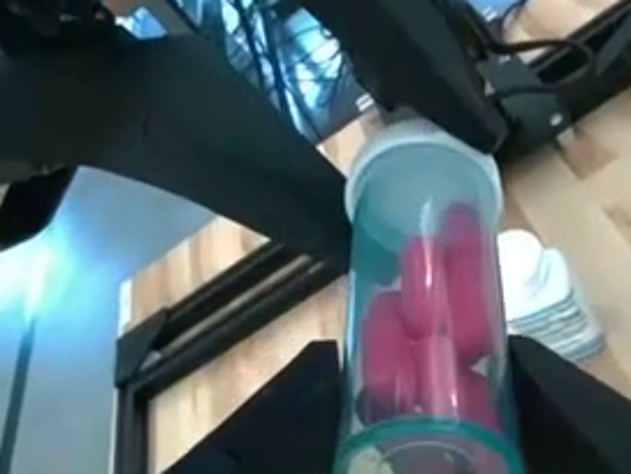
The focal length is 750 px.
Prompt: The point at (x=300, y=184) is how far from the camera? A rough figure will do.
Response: about 14 cm

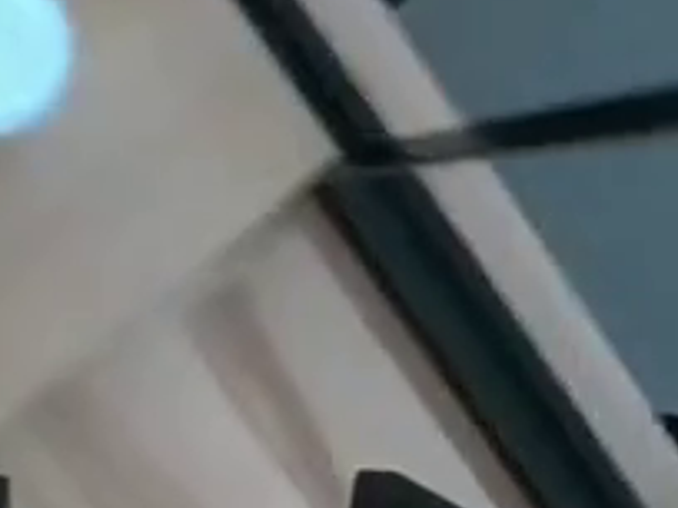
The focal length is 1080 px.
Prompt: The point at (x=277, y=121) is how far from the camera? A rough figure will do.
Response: about 24 cm

